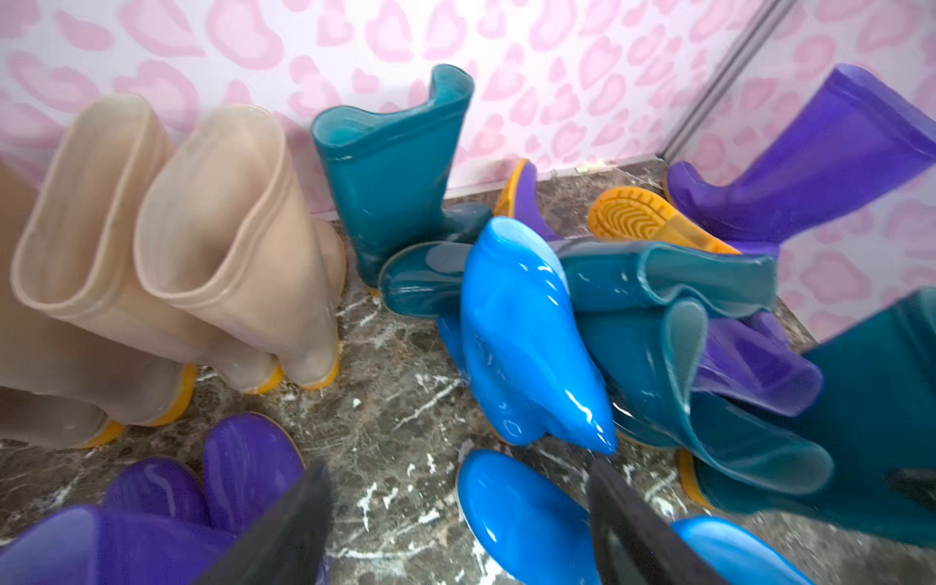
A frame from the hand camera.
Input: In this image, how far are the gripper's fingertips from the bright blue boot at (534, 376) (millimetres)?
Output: 170
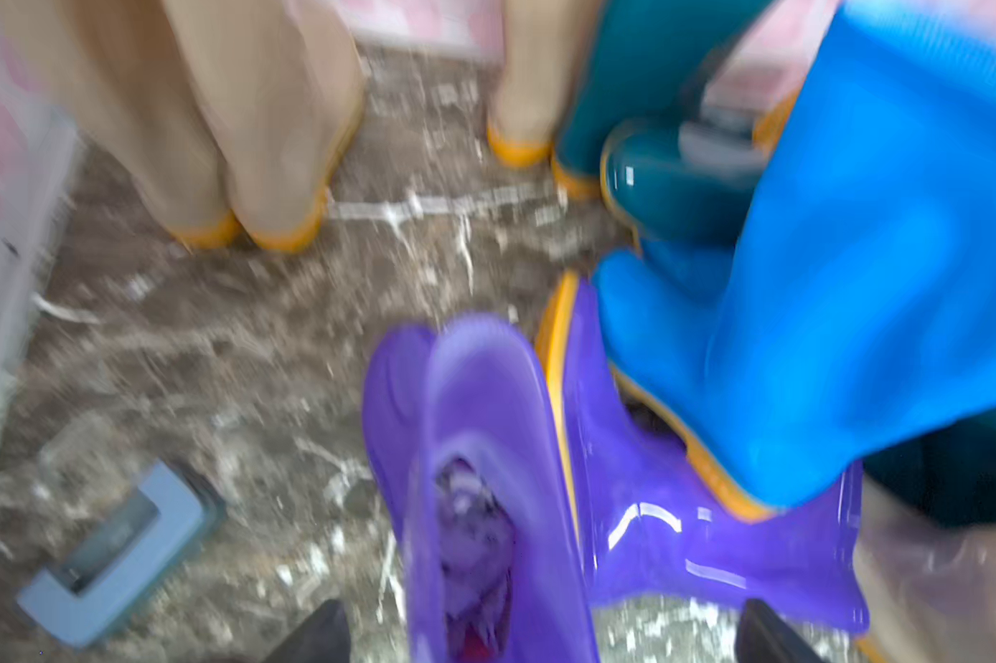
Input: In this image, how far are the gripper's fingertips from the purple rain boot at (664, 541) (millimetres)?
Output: 275
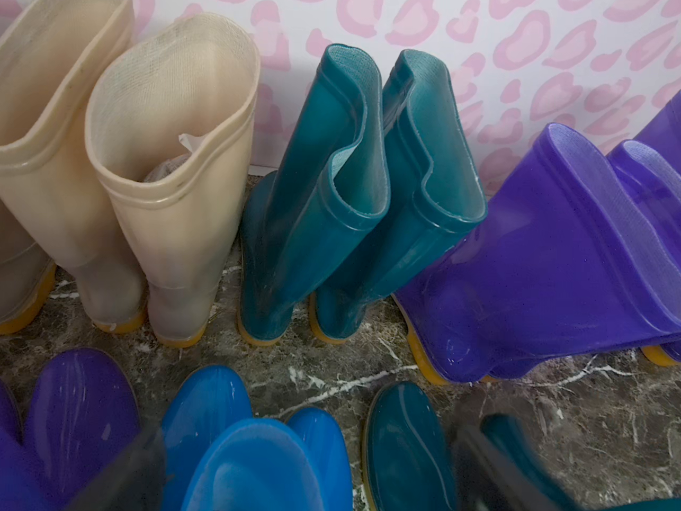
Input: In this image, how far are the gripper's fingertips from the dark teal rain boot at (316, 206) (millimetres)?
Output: 132
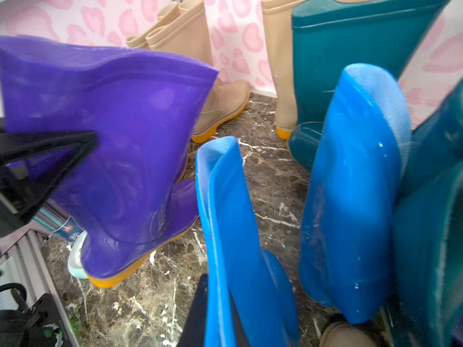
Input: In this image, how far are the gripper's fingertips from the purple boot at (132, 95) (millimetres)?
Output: 140
